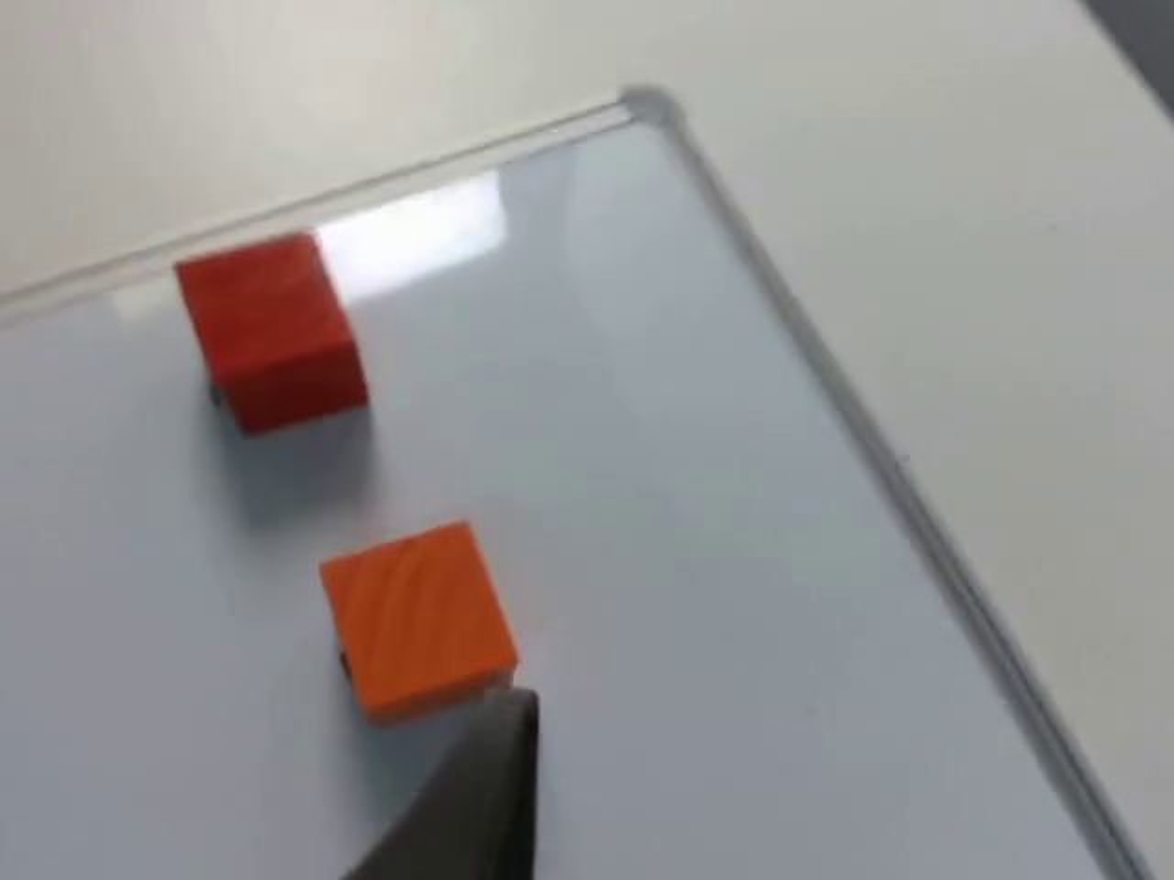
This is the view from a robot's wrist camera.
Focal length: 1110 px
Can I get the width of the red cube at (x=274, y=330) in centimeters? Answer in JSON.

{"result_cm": 4.8}

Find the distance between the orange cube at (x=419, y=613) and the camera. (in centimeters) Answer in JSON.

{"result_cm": 34.5}

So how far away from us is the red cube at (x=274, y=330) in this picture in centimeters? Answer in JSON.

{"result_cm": 37.9}

